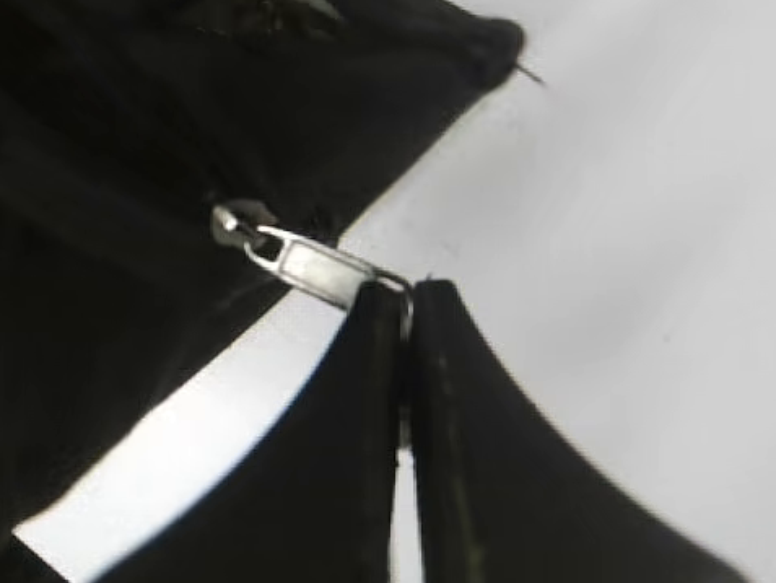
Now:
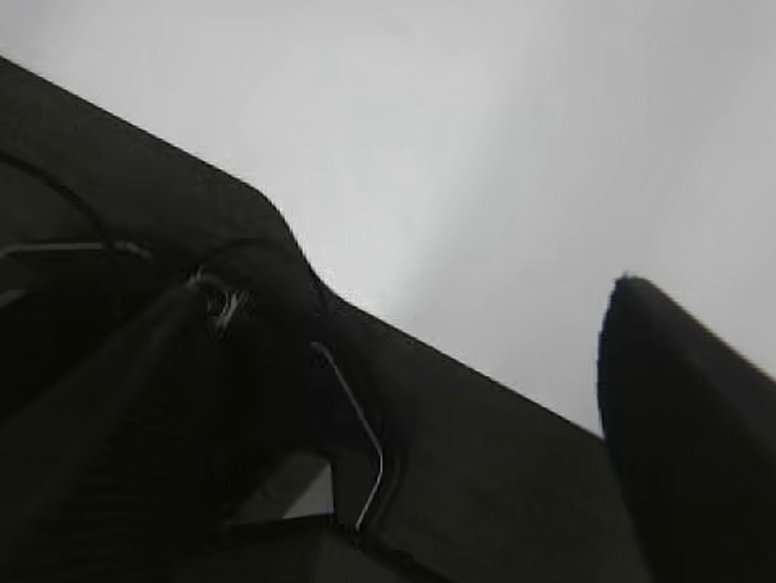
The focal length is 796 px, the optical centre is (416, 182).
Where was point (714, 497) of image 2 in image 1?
on the gripper
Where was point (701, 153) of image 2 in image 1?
out of view
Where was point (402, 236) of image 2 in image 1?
out of view
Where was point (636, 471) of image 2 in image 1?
on the gripper
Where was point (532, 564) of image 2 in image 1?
out of view
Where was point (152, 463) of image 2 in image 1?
on the gripper
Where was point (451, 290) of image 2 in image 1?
out of view
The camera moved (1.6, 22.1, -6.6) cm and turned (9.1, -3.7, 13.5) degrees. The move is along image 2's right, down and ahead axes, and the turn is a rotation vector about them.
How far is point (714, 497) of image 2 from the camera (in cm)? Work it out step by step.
Same point in image 1: it moves with the camera, so can't triangulate
Depth by eye ≈ 8.3 cm
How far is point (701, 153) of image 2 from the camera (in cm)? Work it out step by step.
Same point in image 1: out of view, so can't triangulate
Depth by eye ≈ 33.2 cm
